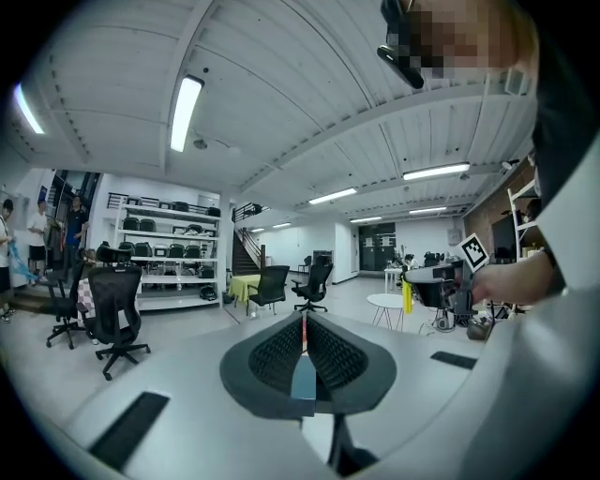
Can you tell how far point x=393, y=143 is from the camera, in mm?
1813 mm.
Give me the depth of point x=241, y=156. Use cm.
224.4 cm.
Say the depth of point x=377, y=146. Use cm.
195.2 cm.
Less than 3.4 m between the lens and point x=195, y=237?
Yes.
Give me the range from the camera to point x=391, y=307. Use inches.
44.9 in.
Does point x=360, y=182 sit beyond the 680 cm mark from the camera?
No.
